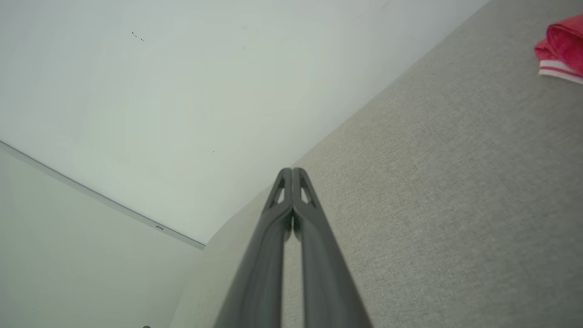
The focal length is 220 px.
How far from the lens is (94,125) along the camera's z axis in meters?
0.737

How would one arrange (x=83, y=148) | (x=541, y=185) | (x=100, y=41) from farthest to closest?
(x=83, y=148)
(x=100, y=41)
(x=541, y=185)

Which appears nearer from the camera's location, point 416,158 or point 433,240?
point 433,240

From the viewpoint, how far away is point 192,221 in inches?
41.24

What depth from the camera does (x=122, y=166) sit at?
2.840ft

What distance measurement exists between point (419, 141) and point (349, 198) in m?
0.106

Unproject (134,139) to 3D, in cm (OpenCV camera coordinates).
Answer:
(-55.9, -8.2, 78.8)

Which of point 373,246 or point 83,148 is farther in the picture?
point 83,148

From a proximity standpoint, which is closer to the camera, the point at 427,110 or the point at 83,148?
the point at 427,110

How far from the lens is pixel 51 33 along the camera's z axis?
58.3cm

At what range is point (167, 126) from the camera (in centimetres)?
74.3

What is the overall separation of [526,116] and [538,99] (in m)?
0.017

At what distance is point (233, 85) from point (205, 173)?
0.373m

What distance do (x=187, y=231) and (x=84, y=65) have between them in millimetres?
791

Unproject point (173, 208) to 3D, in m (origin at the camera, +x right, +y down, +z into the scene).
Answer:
(-0.531, 0.208, 1.003)

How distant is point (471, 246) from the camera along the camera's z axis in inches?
6.28

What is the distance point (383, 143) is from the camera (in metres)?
0.301

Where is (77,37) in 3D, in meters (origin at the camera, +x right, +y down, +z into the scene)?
(-0.598, -0.352, 0.593)

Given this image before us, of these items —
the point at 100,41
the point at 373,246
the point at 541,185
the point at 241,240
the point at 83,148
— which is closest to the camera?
the point at 541,185

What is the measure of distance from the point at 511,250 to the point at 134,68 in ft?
2.784

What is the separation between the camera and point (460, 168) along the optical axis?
19.6cm

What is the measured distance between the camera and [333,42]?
0.549 meters

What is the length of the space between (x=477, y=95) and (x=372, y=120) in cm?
14.7
